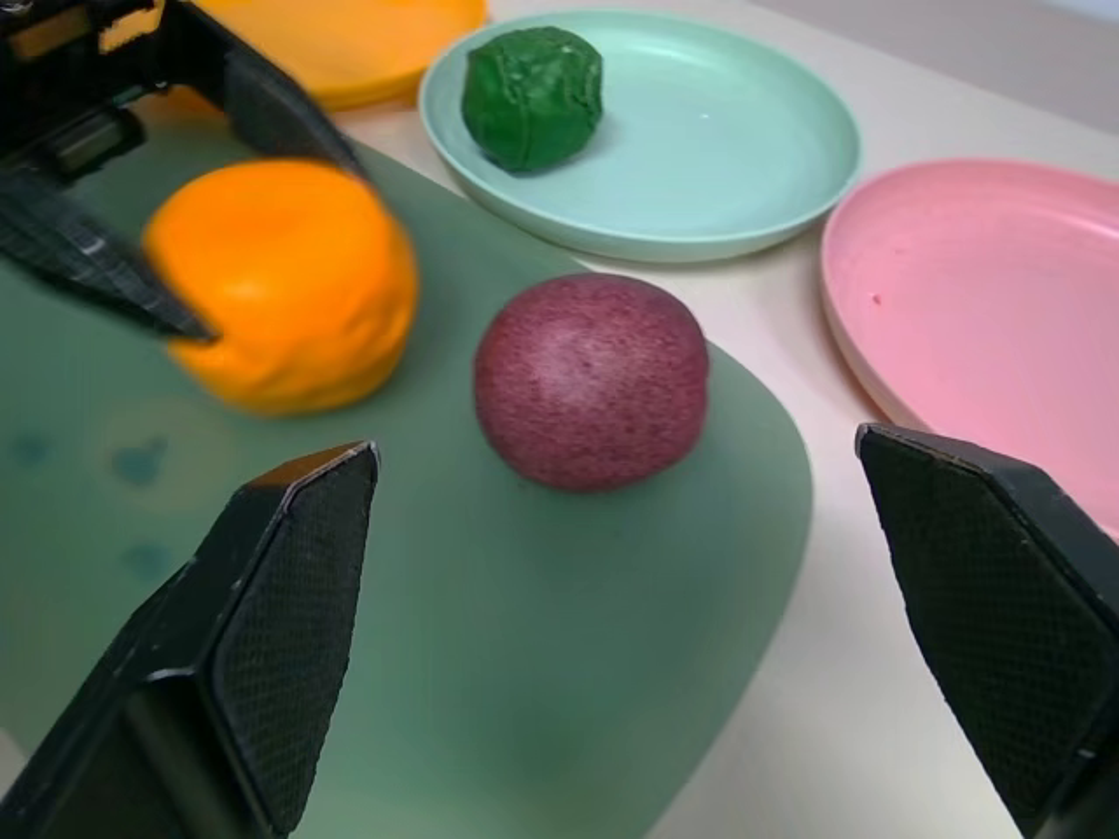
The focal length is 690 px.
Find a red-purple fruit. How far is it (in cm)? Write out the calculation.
Location: (591, 362)
Edge pixels: (474, 377), (704, 388)
Span in the image = √((704 - 474)² + (388 - 377)²) = 230 px
Physical span ≈ 6.0 cm
Depth = focal length × physical span / span in the image = 690 × 6.0 / 230 = 18.0 cm
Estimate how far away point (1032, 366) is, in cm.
25.3
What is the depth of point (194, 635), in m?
0.058
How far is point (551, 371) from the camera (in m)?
0.167
